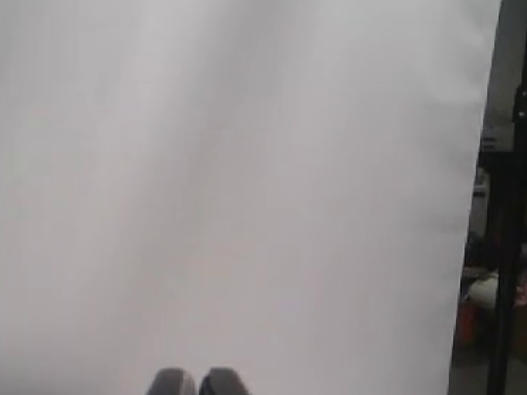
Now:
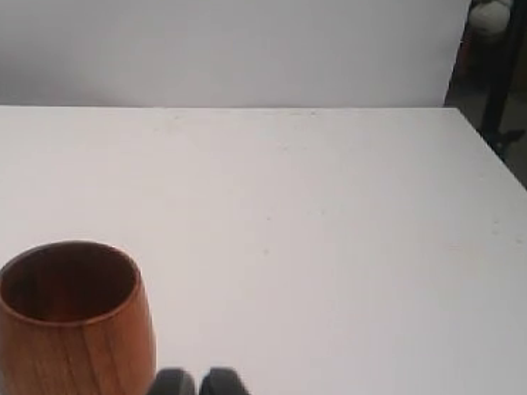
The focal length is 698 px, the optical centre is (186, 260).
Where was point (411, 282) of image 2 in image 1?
out of view
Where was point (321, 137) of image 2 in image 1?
out of view
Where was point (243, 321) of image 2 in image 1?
out of view
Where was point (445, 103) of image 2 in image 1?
out of view
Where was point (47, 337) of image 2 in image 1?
out of view
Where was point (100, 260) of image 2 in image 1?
out of view
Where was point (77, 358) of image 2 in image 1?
out of view
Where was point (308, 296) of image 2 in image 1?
out of view
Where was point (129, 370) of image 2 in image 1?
out of view
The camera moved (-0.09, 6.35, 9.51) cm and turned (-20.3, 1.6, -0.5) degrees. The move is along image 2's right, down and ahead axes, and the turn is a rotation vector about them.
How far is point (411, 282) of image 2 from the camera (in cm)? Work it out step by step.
In image 1: out of view, so can't triangulate
Depth ≈ 46.3 cm
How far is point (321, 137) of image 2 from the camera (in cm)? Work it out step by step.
In image 1: out of view, so can't triangulate
Depth ≈ 66.0 cm
